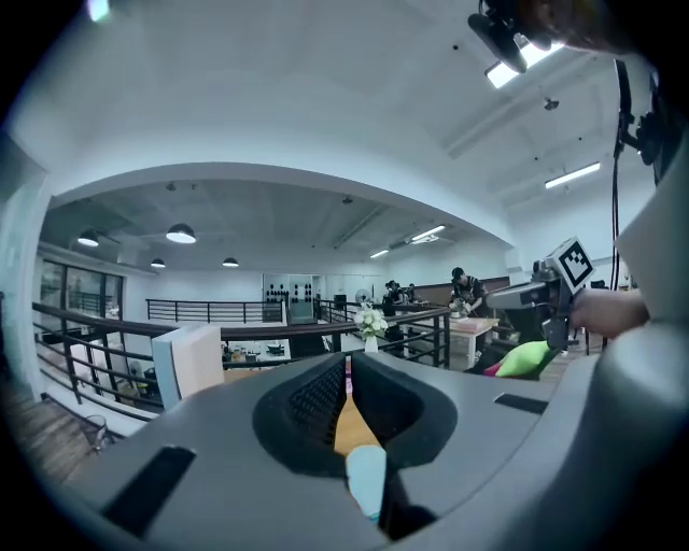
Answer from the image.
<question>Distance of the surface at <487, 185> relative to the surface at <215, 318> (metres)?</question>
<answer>8.19 metres.</answer>
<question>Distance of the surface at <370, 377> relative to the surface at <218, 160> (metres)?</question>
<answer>1.47 metres.</answer>
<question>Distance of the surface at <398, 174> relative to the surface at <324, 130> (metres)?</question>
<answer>0.85 metres.</answer>
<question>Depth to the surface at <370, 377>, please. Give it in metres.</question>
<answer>0.08 metres.</answer>
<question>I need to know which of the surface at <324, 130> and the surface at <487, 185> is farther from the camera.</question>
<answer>The surface at <487, 185>.</answer>
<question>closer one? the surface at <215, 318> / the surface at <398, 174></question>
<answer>The surface at <398, 174>.</answer>
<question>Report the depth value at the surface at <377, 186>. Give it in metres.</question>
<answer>1.34 metres.</answer>
